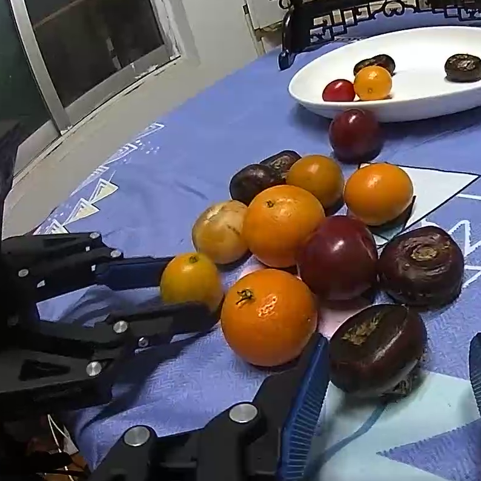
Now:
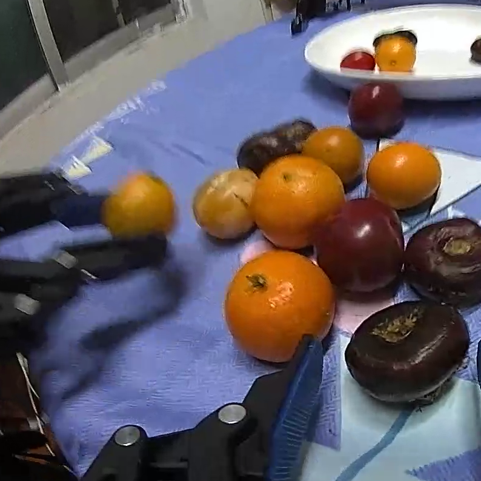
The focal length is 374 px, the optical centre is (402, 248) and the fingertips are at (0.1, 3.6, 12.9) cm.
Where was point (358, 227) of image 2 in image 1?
[334, 244]
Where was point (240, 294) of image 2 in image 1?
[231, 307]
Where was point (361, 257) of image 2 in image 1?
[338, 269]
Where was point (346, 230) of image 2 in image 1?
[324, 247]
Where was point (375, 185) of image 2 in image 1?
[352, 205]
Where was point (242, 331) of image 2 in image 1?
[235, 340]
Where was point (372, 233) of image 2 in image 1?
[346, 248]
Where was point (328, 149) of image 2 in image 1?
[309, 177]
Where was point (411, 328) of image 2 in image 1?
[373, 330]
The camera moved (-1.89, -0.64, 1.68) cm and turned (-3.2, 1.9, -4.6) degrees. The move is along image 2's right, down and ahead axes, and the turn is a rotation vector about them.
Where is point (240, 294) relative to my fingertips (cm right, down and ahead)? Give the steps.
Same point in image 1: (231, 307)
Lens distortion: too large to triangulate
Depth by eye ≈ 12.6 cm
Right of the camera ≈ -5.9 cm
Down from the camera ≈ 1.7 cm
From the fingertips = (right, down, depth) − fingertips = (-5.9, 1.7, 12.6) − (0.1, 3.6, 12.9) = (-6.0, -1.9, -0.3) cm
Between the fingers? no
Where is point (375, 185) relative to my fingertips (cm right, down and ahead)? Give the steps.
Same point in image 1: (352, 205)
Lens distortion: small
Without the rotation = (352, 205) rotated by (3.2, -1.9, 4.6) degrees = (343, 179)
Disparity in x = 343 − 375 = -32 px
Pixels from centre = 343 − 402 = -59 px
Depth = (focal length × move right − pixels from centre × move ahead) ÷ disparity = (374 × (-1.89) − (-59) × 1.68) ÷ (-32) = (-706.86 − (-99.12)) ÷ (-32) = -607.74 ÷ (-32) = 19.0 cm
Right of the camera = (x − centre x) × depth ÷ focal length = (375 − 402) × 19.0 ÷ 374 = -1.4 cm
Down from the camera = (y − centre y) × depth ÷ focal length = (185 − 248) × 19.0 ÷ 374 = -3.2 cm
From the fingertips = (right, down, depth) − fingertips = (-1.4, -3.2, 19.0) − (0.1, 3.6, 12.9) = (-1.5, -6.8, 6.1) cm
Between the fingers? no
